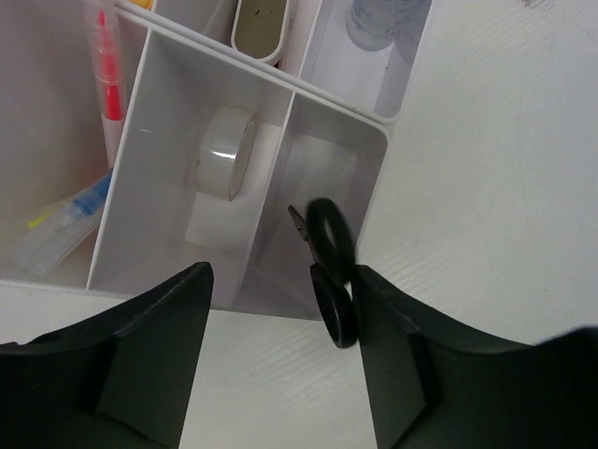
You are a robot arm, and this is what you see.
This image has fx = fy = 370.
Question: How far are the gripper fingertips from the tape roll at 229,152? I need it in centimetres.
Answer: About 7.3 cm

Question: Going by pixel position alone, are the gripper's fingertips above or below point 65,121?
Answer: Below

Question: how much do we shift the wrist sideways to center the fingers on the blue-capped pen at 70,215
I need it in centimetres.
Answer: 8.0 cm left

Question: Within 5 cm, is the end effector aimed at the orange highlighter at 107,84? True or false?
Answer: False

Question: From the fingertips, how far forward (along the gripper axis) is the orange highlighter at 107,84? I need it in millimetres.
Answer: About 42 mm

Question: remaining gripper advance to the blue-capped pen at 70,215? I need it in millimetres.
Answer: About 9 mm

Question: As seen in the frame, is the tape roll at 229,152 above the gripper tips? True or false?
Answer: True

